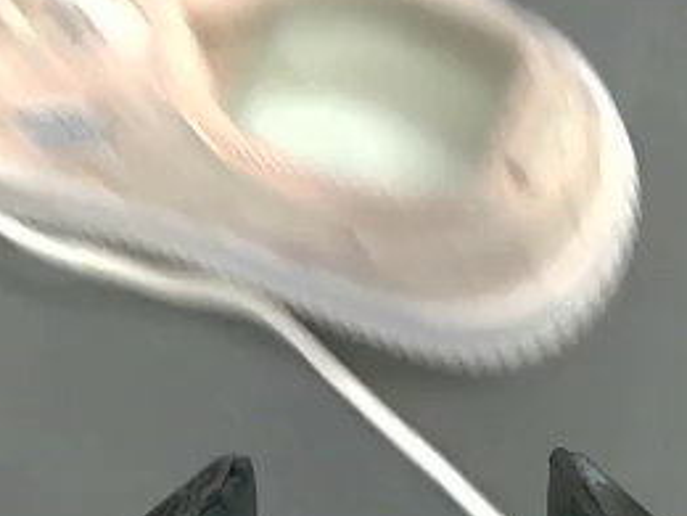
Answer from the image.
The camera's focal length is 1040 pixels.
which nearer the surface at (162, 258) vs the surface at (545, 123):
surface at (545, 123)
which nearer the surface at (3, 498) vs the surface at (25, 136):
surface at (25, 136)
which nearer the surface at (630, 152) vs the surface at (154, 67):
surface at (154, 67)
